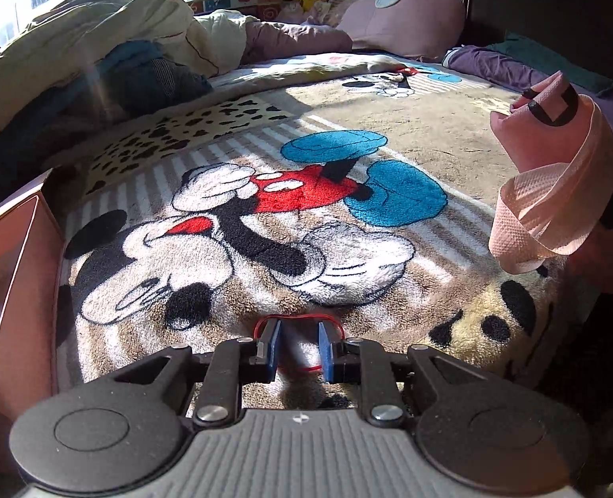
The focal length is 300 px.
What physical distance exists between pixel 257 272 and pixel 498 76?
845 millimetres

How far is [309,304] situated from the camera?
0.16m

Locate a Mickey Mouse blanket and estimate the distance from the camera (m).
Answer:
(401, 121), 0.353 m

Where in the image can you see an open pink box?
(20, 268)

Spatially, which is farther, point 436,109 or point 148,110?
point 148,110

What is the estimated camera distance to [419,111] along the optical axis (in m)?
0.39

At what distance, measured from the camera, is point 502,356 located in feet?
0.44

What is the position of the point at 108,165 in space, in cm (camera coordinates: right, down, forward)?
(-28.5, -12.2, 34.8)

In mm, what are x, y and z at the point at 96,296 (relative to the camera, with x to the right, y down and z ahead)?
(-149, 33, 171)

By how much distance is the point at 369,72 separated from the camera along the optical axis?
59.6 centimetres

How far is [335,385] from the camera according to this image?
12.8cm

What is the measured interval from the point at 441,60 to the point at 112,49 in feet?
3.02

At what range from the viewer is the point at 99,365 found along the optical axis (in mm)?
132

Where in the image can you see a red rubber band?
(299,321)

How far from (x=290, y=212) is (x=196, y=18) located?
3.316 feet

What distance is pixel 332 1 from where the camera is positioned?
123.1cm

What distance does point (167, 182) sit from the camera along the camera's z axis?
0.28 metres

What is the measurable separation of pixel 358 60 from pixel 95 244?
2.307ft

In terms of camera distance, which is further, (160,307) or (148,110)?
(148,110)

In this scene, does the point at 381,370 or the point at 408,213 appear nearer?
the point at 381,370
